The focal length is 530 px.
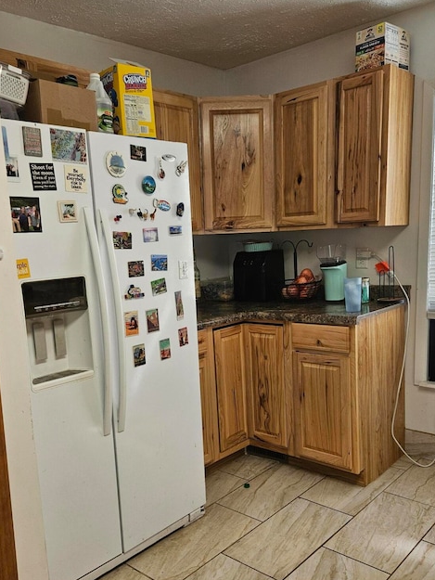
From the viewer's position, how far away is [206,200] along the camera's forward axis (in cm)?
323

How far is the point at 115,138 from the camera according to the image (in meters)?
2.09

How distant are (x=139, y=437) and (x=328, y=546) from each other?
3.15 ft

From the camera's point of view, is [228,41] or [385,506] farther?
[228,41]

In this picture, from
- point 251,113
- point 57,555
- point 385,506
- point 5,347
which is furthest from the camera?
point 251,113

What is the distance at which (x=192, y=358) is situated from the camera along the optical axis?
7.99 feet

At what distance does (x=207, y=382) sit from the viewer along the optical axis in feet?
9.40

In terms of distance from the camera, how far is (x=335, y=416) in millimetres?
2782

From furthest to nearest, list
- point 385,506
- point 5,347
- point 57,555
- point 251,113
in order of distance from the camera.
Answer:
point 251,113, point 385,506, point 57,555, point 5,347

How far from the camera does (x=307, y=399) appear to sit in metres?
2.89

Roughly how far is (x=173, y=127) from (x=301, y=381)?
62.7 inches

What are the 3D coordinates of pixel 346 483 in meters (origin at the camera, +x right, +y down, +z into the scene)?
(0.70, 1.05, 2.83)

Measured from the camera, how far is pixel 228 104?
320cm

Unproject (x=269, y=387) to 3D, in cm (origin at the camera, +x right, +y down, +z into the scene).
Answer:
(30, 56, 305)

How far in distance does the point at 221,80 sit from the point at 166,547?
304 centimetres

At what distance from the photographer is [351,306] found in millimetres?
2773

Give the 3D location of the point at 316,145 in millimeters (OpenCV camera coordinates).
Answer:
(553, -802, 3056)

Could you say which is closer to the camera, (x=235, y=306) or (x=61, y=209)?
(x=61, y=209)

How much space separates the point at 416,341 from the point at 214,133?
1.69 m

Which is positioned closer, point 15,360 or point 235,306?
point 15,360

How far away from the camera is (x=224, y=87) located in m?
3.87

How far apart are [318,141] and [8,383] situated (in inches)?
85.5

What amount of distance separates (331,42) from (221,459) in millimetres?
2548
